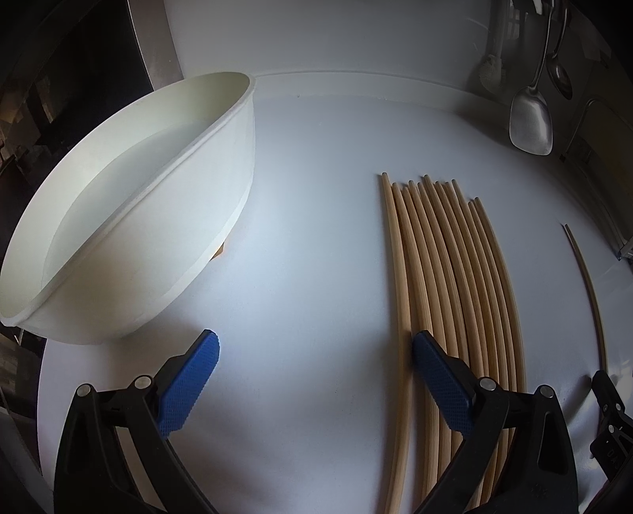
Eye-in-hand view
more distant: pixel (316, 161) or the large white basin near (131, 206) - pixel (316, 161)
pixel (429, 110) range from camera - 26.2 cm
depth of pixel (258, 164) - 19.9 cm
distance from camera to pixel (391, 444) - 8.8 cm
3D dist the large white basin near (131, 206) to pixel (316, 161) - 16.2 cm
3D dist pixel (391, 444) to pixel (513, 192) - 23.8 cm
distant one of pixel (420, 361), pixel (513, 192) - pixel (513, 192)
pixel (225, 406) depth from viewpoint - 10.1 cm
